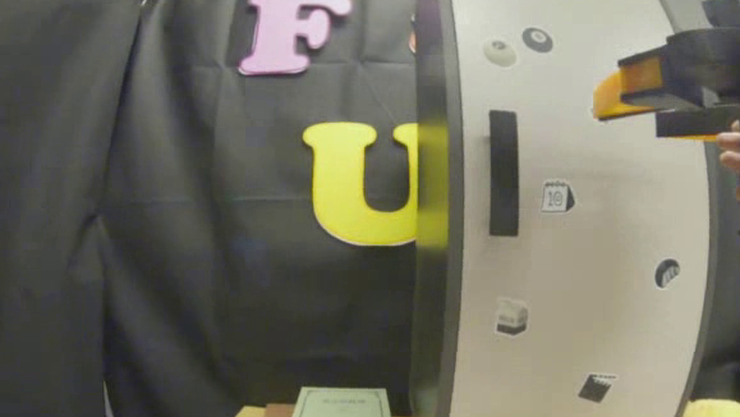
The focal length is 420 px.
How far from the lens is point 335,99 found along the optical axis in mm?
993

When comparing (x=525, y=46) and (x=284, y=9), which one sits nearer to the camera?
(x=525, y=46)

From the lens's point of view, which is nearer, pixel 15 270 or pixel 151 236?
pixel 15 270

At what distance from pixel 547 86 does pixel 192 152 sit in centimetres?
79.8

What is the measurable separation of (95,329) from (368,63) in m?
1.003

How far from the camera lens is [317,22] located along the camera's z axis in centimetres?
102.8

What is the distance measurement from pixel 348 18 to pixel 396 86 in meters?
0.286

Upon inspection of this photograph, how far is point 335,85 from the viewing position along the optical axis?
1001 mm

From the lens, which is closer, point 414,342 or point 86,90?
point 414,342

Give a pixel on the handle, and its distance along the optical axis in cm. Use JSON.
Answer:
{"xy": [505, 173], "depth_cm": 41.7}

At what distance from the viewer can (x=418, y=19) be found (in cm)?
71.0

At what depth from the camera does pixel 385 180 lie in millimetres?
943

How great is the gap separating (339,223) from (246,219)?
216 millimetres

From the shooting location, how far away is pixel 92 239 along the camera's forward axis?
0.796m

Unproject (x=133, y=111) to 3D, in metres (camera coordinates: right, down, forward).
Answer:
(-0.594, -0.303, 0.897)

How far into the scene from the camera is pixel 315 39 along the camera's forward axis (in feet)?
3.353

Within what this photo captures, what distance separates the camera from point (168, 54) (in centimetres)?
96.6

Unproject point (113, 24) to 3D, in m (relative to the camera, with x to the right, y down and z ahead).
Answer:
(-0.701, -0.628, 0.883)
